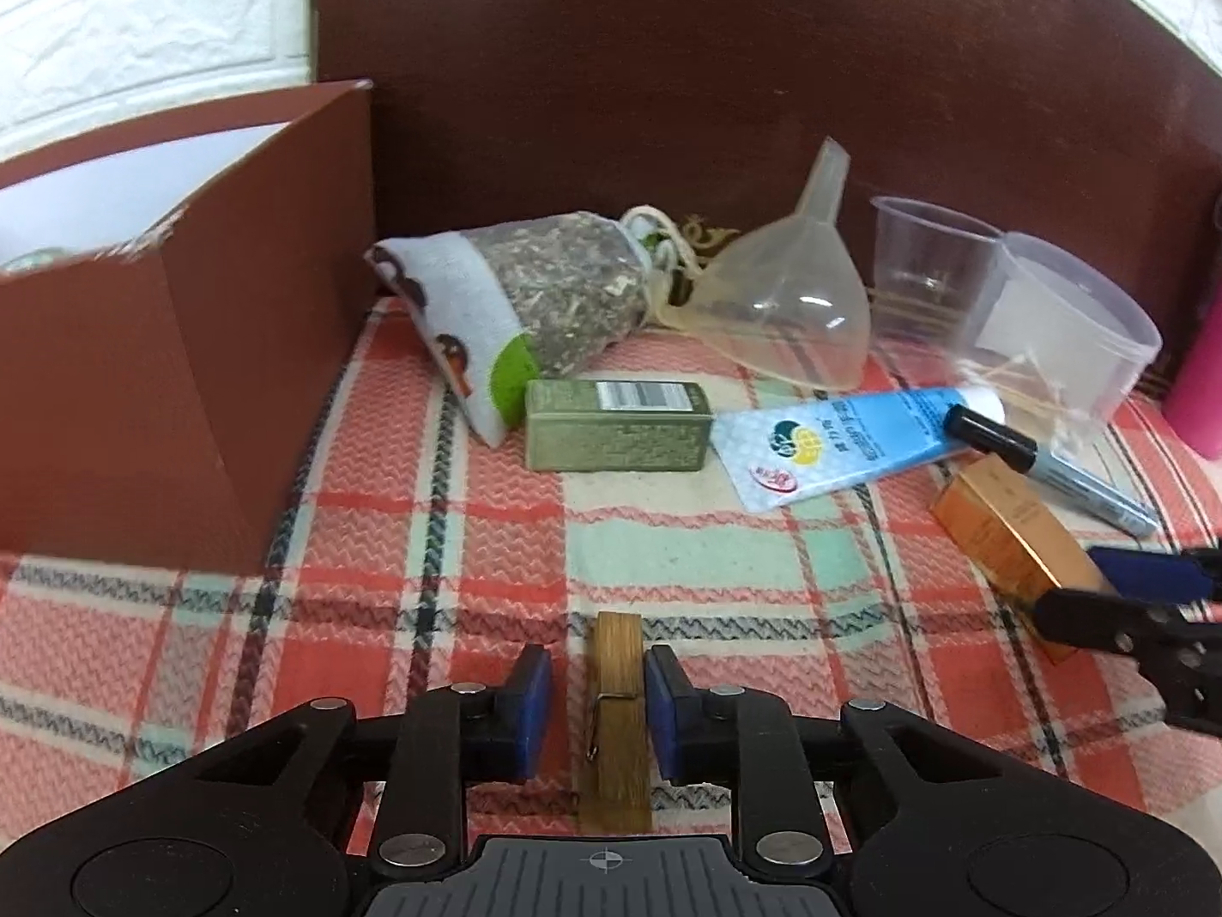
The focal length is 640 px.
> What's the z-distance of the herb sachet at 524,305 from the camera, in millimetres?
220 mm
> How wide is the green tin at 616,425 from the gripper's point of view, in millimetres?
31 mm
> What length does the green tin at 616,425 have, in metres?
0.061 m
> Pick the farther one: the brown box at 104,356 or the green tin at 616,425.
the green tin
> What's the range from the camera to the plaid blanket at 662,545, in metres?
0.200 m
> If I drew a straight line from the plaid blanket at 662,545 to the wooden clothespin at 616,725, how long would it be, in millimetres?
68 mm
